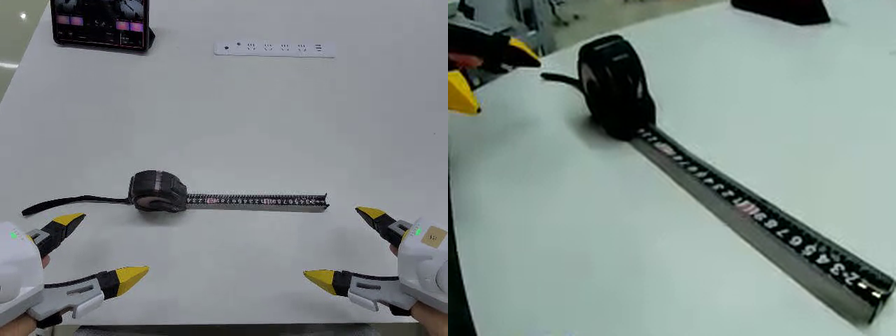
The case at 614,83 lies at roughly 30 cm from the camera.
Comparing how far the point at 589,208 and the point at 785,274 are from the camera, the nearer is the point at 785,274.
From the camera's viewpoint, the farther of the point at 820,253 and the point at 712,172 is the point at 712,172.
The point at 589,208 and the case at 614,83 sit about 11 cm from each other.
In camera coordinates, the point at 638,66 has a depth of 30 cm.
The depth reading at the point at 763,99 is 35 cm.
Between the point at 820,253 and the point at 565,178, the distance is 21 cm.
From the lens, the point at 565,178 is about 29 cm away.
